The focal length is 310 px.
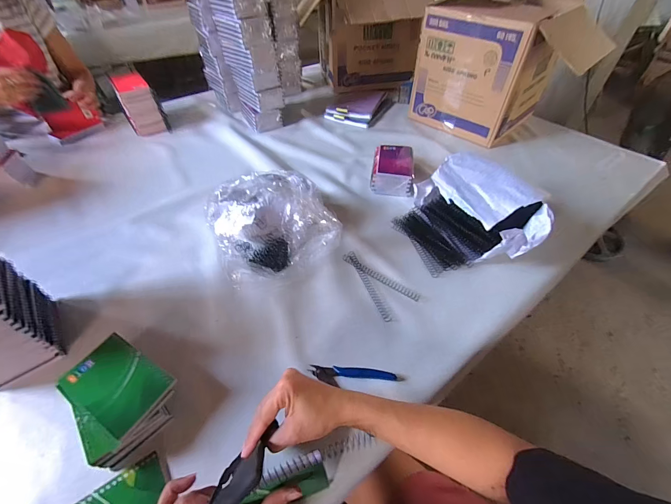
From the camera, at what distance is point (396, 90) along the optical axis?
1069 millimetres

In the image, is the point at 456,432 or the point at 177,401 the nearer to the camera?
the point at 456,432

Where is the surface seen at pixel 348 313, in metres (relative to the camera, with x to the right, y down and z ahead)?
(0.021, 0.103, 0.512)

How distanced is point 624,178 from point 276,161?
0.88m

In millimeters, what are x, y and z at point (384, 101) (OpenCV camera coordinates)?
(164, -502, 1022)

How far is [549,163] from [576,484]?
2.518 feet

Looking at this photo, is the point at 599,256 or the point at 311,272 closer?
the point at 311,272

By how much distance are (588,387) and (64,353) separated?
5.329 ft

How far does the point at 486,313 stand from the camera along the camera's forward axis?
1.694 feet

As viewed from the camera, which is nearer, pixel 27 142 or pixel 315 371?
pixel 315 371

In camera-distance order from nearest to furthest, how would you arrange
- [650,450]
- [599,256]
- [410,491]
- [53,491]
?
[53,491]
[410,491]
[650,450]
[599,256]

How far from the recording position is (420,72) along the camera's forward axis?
0.87 metres

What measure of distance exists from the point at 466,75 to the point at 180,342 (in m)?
0.90

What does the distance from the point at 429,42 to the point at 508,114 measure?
0.28 m

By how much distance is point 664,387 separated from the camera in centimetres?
118.1

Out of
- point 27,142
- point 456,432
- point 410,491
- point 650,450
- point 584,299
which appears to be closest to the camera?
point 456,432

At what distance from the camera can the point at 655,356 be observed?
4.121 feet

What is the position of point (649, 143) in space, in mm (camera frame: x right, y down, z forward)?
(1260, -434, 1224)

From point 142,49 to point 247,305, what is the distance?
2.13 meters

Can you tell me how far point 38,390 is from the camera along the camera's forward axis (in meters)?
0.44

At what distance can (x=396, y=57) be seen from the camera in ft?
3.30

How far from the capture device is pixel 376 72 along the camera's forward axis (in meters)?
1.04

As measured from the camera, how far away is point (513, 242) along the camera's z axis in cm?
53.8
